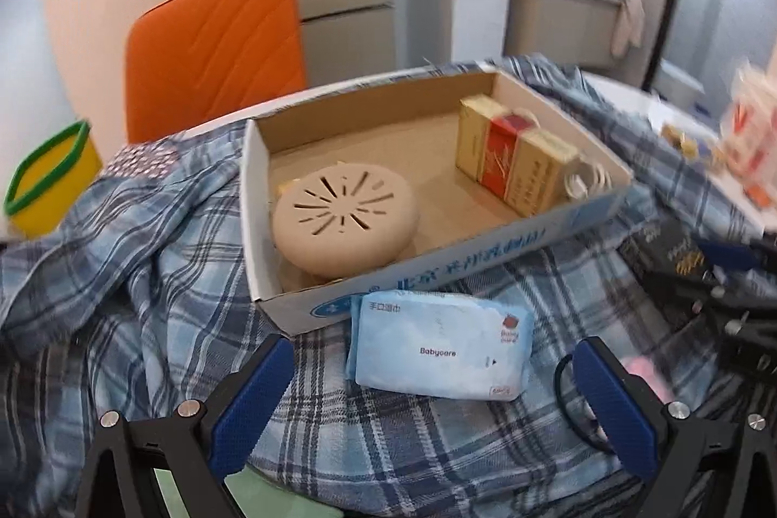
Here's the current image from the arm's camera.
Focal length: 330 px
Q: Scanning the photo from top to bottom, do you reach the round beige vented disc after the blue tissue pack? Answer in JSON.
A: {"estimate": "no"}
Q: Taking image rows numbered from the top, is the row of the blue tissue pack minus the row of the round beige vented disc positive or negative? Answer in JSON.
A: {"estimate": "positive"}
